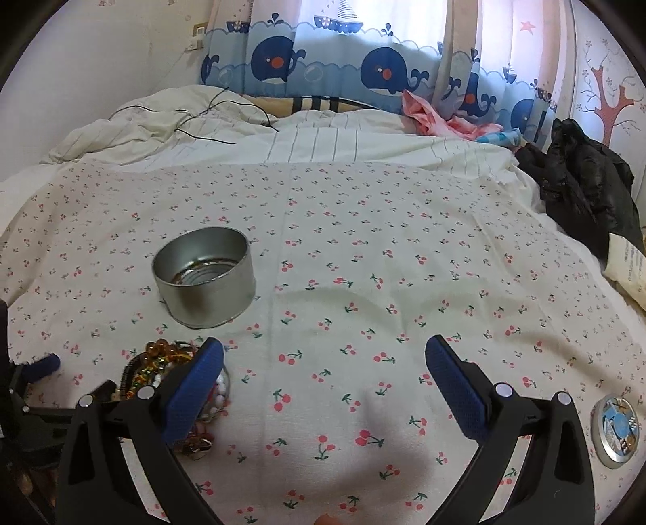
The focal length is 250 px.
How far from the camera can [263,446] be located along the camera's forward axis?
5.12 inches

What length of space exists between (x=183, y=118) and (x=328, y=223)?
74.5 centimetres

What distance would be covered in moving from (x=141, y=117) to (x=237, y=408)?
3.091ft

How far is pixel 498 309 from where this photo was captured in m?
0.226

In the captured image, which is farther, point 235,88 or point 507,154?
point 235,88

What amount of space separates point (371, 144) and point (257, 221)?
443 mm

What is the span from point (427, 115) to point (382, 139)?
0.316 metres

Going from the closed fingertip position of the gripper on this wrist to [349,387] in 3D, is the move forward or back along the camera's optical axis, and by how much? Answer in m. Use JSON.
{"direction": "forward", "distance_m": 0.042}

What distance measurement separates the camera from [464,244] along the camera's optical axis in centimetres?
31.0

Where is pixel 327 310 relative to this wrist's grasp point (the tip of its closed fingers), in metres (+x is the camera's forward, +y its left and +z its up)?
(0.092, -0.002, 0.001)

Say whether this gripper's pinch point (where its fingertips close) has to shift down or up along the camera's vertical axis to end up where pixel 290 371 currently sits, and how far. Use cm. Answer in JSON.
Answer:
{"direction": "down", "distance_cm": 4.1}

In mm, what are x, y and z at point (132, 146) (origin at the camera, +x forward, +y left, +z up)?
(541, 612, 397)

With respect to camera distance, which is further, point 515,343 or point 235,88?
point 235,88

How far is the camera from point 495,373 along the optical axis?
16.8cm

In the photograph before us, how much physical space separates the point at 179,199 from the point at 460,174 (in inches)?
26.72

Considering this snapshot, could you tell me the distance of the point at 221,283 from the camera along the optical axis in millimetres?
188

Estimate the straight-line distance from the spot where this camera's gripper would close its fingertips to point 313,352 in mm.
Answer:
71

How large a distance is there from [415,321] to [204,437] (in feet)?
0.677

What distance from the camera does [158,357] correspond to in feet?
0.512

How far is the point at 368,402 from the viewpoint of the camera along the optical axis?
0.161m

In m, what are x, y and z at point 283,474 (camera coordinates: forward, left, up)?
(0.114, 0.025, -0.125)

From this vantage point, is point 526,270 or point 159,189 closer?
point 526,270

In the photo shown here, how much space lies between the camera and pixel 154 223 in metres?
0.314

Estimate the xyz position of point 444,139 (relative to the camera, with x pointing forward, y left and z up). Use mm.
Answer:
(648, -385, 422)

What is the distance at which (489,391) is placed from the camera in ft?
0.206

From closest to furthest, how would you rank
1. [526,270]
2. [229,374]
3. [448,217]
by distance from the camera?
[229,374] < [526,270] < [448,217]

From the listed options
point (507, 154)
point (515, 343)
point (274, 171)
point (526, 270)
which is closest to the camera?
point (515, 343)
